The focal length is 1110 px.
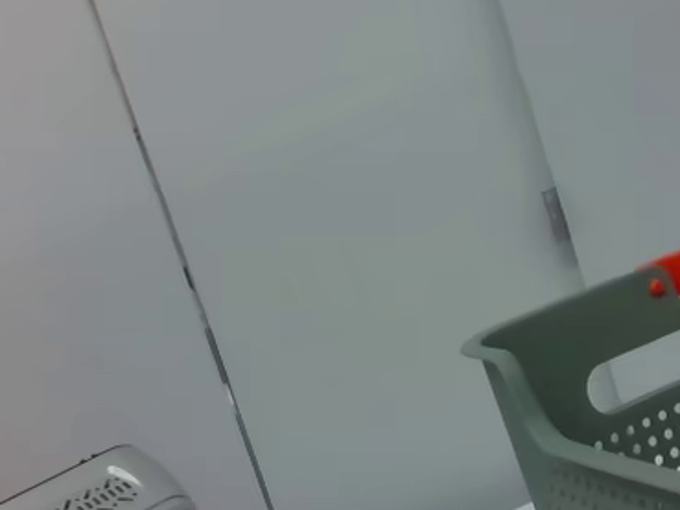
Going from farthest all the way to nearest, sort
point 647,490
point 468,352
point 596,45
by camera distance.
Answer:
point 596,45 > point 468,352 > point 647,490

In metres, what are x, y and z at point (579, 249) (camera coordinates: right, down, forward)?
(0.194, -0.005, 0.895)

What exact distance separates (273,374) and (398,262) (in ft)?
0.44

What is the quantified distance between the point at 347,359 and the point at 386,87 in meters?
0.22

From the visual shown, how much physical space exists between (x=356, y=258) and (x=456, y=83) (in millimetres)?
164

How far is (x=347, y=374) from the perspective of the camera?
89.6 centimetres

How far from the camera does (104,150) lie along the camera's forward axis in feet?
2.85

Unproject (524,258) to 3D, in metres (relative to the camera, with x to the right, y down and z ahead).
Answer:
(0.152, 0.003, 0.913)

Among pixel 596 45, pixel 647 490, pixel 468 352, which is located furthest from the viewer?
pixel 596 45

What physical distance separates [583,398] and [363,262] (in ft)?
1.21

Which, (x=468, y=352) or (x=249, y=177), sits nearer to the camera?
(x=468, y=352)

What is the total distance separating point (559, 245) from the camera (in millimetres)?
914

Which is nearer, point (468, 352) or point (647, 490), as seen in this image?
point (647, 490)

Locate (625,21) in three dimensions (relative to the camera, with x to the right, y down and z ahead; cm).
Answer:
(19.4, -15.9, 75.6)

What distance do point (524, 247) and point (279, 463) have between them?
265mm

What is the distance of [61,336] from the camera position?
33.98 inches

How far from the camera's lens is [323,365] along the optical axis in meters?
0.89

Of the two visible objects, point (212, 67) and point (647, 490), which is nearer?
point (647, 490)

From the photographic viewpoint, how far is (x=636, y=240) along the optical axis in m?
0.82

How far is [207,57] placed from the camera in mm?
879

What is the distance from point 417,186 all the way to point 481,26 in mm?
140

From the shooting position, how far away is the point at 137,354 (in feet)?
2.86

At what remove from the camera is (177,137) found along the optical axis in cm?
87.6
